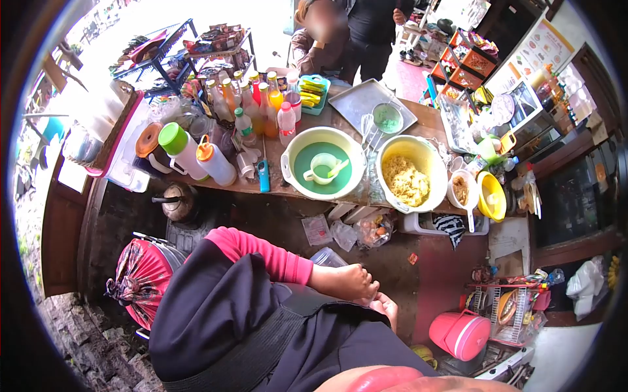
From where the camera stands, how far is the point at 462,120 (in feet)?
2.834

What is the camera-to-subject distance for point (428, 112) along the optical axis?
36.11 inches

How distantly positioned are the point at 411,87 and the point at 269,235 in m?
2.043

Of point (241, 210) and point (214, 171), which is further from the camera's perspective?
point (241, 210)

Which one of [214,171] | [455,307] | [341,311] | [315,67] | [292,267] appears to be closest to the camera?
[341,311]

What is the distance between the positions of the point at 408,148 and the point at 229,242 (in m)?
0.773

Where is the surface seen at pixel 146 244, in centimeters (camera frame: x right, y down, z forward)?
(-65.8, 20.3, 51.4)

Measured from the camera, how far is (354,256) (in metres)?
1.376

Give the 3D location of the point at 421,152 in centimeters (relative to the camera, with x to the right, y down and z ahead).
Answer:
(41.6, -15.8, 76.7)

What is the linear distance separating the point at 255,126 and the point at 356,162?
439 mm

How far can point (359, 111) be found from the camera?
0.850 meters

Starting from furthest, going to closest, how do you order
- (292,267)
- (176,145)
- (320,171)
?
1. (320,171)
2. (176,145)
3. (292,267)

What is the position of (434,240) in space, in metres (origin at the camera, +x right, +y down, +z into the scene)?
(0.897, 0.412, 1.414)

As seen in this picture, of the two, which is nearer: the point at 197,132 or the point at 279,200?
the point at 197,132

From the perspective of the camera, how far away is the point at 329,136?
2.350ft

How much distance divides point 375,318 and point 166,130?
0.700 m

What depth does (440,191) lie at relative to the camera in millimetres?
678

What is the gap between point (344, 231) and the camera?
4.514ft

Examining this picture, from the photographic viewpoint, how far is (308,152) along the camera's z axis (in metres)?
0.749

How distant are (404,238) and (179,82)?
1.658 m

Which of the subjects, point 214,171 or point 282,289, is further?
point 214,171

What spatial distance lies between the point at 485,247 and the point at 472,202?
1.388 m

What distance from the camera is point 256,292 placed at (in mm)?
197
